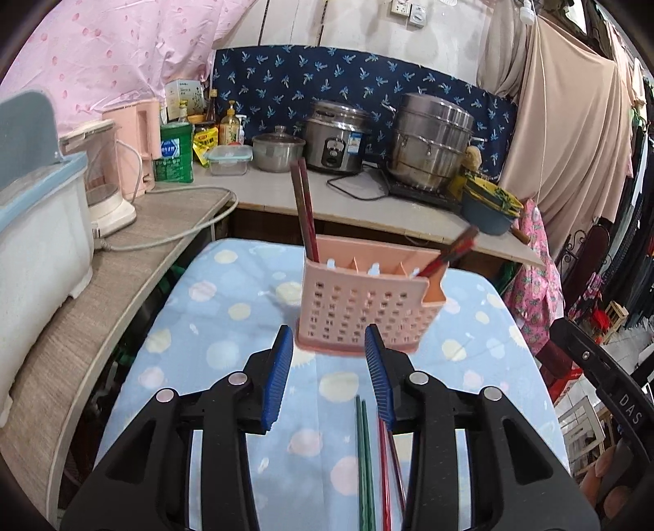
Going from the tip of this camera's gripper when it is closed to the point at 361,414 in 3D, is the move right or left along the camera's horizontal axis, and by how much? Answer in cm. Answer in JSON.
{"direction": "right", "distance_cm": 4.1}

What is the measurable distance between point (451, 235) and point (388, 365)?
666 mm

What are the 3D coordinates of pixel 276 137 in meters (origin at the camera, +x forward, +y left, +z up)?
(0.765, 0.176, 0.431)

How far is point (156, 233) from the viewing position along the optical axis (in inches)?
15.19

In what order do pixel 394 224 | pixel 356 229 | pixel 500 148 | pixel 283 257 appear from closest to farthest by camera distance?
pixel 283 257, pixel 394 224, pixel 356 229, pixel 500 148

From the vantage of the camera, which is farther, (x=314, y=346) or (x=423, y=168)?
(x=423, y=168)

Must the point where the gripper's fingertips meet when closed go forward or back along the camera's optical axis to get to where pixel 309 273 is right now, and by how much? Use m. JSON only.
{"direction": "forward", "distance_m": 0.130}

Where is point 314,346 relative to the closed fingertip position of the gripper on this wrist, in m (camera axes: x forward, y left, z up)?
(0.203, 0.019, -0.078)

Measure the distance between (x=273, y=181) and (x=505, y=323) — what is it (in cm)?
73.8

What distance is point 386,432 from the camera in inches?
9.77

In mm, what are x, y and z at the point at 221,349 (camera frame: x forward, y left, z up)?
(309, 146, -115)

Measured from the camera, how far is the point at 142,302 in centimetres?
28.1

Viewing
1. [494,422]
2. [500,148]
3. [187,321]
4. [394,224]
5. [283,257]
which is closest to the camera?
[494,422]

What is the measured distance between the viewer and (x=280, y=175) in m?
0.796

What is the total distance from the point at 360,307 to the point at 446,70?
1291 millimetres

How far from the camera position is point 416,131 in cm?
68.5

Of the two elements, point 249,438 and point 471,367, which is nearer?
point 249,438

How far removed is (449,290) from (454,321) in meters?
0.093

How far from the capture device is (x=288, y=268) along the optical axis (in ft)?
1.553

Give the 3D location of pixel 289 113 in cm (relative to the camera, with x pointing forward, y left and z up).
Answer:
(98.7, 17.6, 68.7)

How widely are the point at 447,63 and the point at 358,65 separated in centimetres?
48.6

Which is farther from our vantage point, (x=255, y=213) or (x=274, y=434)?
(x=255, y=213)

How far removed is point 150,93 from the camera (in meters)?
0.533

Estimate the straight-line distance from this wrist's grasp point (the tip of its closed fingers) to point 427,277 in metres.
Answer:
0.174

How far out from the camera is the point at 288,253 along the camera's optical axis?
51.2 cm

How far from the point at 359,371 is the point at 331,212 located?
41.1 centimetres

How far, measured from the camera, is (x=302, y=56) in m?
0.800
